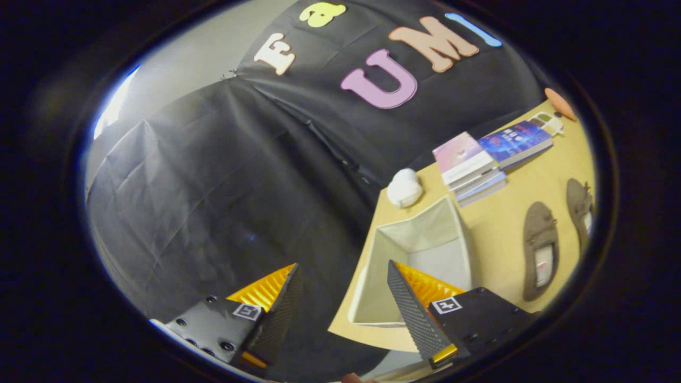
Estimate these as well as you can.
Looking at this photo, what's the depth of the surface at (200, 222) in cm? Format: JSON -> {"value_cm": 43.0}
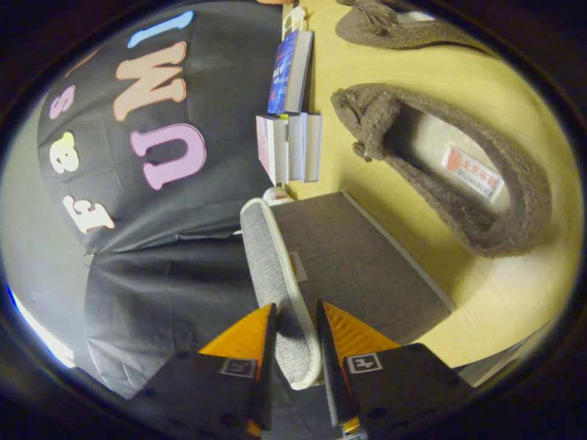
Looking at this photo, what's the depth of the surface at (197, 253) in cm? Format: JSON -> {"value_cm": 86.2}
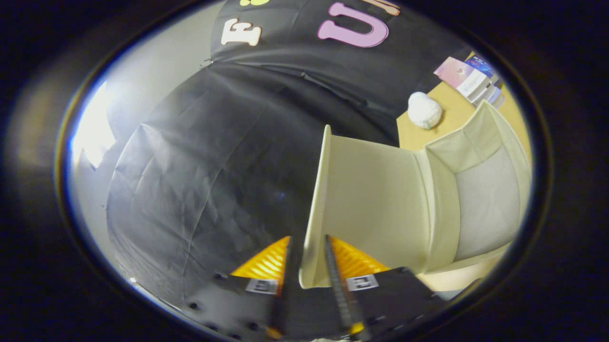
Looking at this photo, what's the depth of the surface at (258, 141) in cm? Format: JSON -> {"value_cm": 52.3}
